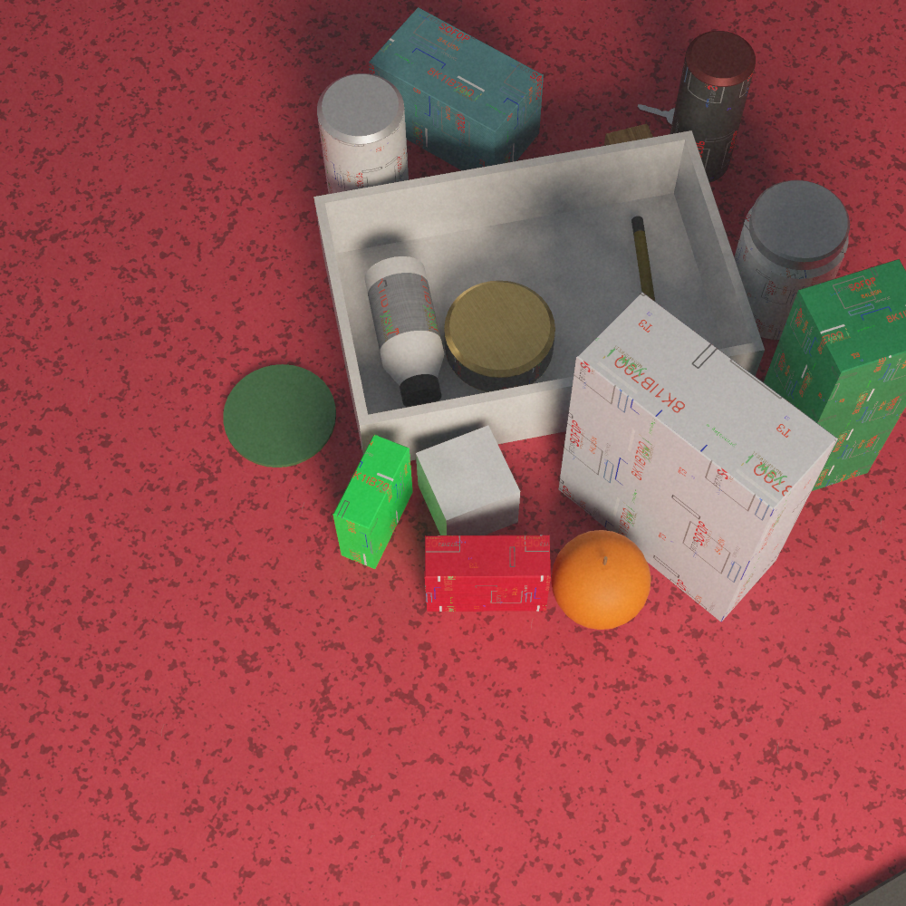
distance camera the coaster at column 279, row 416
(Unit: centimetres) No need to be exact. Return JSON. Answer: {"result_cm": 117}
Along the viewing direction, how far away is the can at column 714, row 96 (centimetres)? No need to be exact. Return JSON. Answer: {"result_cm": 116}
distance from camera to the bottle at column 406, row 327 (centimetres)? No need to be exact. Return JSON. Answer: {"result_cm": 115}
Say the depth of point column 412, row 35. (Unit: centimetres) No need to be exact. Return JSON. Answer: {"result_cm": 123}
